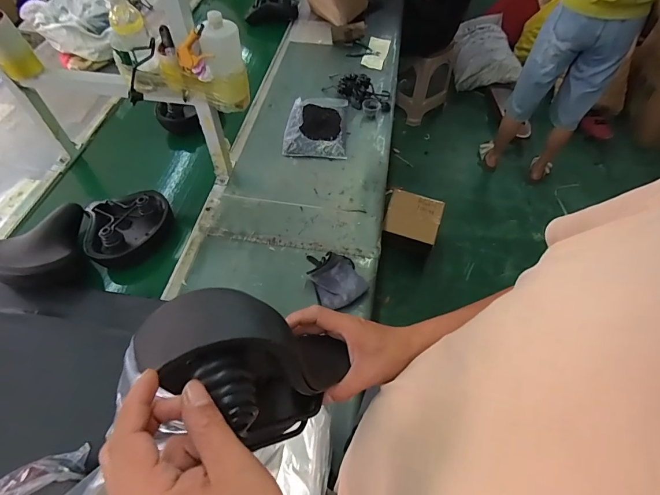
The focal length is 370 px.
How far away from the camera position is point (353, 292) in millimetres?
915

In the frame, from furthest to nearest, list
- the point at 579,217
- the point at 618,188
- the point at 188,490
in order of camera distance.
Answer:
the point at 618,188 > the point at 579,217 > the point at 188,490

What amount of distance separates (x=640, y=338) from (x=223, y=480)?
24.3 cm

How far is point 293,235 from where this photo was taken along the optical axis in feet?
3.444

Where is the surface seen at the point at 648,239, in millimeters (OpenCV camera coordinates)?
(213, -5, 247)

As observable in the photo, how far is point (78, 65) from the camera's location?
1.470 meters

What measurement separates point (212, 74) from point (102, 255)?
52.8cm

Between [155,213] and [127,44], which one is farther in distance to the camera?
[155,213]

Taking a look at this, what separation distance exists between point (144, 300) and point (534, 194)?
6.523 feet

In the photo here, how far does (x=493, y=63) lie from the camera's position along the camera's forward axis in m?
2.373

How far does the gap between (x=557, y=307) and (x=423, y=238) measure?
1.371 meters

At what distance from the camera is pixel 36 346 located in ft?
2.796

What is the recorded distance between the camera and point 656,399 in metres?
0.161

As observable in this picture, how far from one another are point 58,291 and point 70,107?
2.851 ft

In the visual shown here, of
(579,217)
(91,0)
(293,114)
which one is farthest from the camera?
(91,0)

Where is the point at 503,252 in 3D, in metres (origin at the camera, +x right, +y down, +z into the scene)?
(0.854, 0.027, 1.821)

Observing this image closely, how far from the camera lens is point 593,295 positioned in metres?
0.234

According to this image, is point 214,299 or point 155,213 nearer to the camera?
point 214,299

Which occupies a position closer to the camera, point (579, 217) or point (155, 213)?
point (579, 217)

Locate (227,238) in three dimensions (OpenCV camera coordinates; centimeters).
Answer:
(-28.6, -2.5, 103.4)

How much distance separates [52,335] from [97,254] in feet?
0.689

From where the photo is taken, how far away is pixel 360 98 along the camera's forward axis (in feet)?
4.471

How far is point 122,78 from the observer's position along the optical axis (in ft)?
2.987
